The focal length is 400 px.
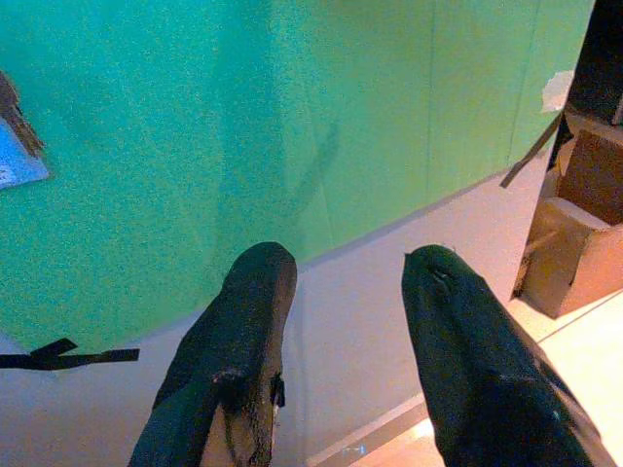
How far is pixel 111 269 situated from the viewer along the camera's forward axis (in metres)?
0.33

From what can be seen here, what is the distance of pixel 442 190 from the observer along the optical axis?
464mm

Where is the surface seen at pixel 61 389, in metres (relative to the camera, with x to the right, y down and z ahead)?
(-0.249, 0.152, 0.394)

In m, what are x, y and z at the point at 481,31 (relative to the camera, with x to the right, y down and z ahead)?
(0.150, -0.183, 0.351)

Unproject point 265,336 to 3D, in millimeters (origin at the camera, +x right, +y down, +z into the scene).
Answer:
(-8, 17, 69)

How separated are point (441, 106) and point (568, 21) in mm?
161

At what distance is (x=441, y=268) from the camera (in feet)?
0.28

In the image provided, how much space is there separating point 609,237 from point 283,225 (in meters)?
0.79

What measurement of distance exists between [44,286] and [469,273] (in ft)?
1.13

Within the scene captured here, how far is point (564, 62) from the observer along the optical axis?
1.405 ft

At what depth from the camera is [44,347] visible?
353 millimetres

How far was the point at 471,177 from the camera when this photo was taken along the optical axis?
0.47 metres

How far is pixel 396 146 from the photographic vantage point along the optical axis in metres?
0.39

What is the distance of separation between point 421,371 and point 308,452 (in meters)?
0.82

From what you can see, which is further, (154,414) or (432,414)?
(432,414)

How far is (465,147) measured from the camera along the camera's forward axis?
0.43 metres

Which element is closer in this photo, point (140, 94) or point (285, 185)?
point (140, 94)

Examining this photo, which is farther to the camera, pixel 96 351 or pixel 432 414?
pixel 96 351

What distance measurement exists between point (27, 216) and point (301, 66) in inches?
8.82

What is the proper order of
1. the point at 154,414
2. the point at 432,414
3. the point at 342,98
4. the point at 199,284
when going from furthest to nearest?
the point at 199,284
the point at 342,98
the point at 432,414
the point at 154,414

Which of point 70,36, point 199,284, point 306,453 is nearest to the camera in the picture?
point 70,36

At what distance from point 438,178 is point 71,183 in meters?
0.35

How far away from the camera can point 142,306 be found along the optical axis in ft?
1.22
